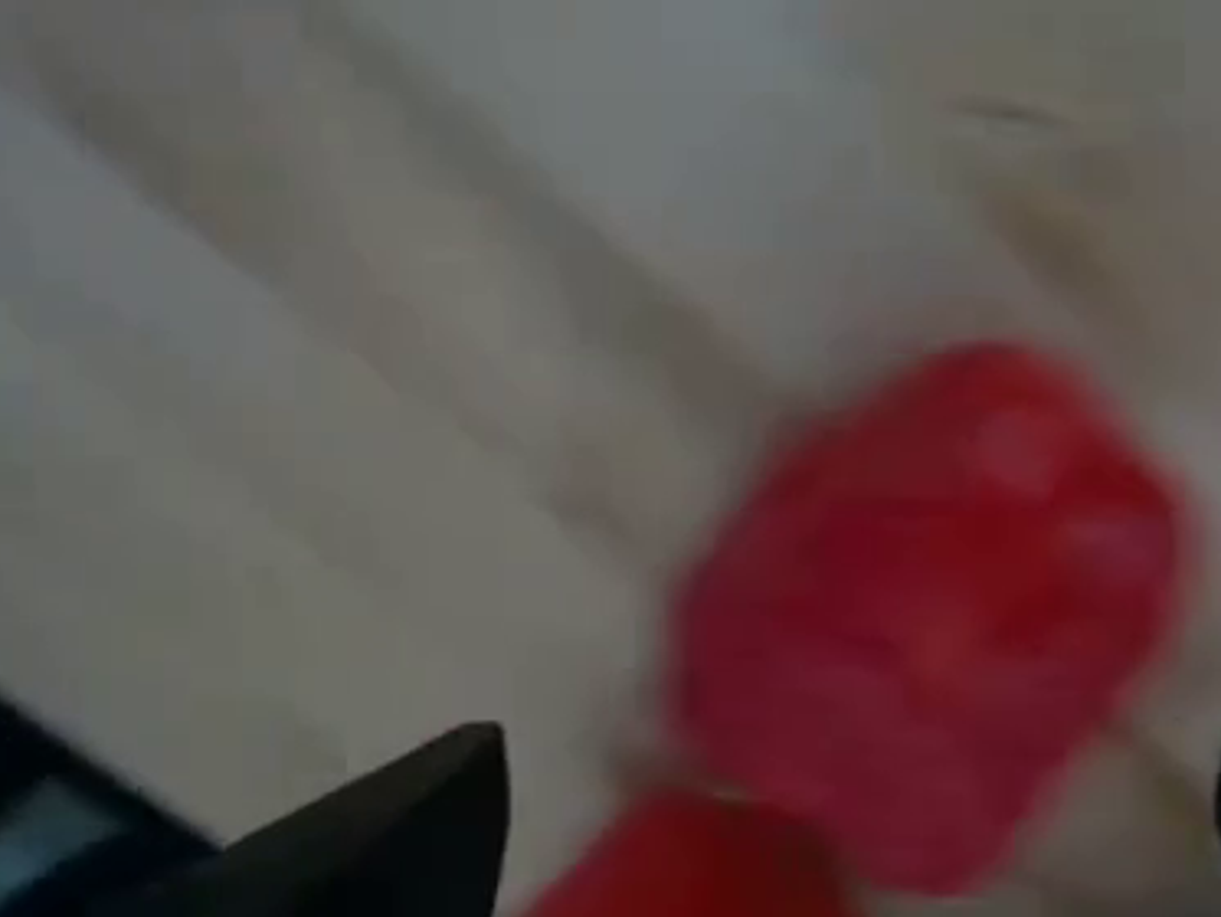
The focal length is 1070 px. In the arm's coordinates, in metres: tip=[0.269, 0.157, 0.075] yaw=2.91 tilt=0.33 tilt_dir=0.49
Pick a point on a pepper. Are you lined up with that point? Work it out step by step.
Pepper: at (931, 610)
Spot straight below the gripper: (921, 597)
Error right in the image: about 0.001 m
Error up in the image: about -0.002 m
Image right, in the arm's axes = (cos(yaw), sin(yaw)) = (cos(2.91), sin(2.91)) = (-0.973, 0.230)
Image up, in the arm's axes = (-sin(yaw), cos(yaw)) = (-0.230, -0.973)
Move = error right * image right + error up * image up = 0.001 * (-0.973, 0.230) + (-0.002) * (-0.230, -0.973) = (-0.001, 0.002) m
New position = tip + move = (0.269, 0.157) + (-0.001, 0.002) = (0.268, 0.159) m
Distance to move = sqrt((-0.001)^2 + 0.002^2) = 0.002 m
Lined up (within 0.02 m)? 0.002 < 0.02, so yes
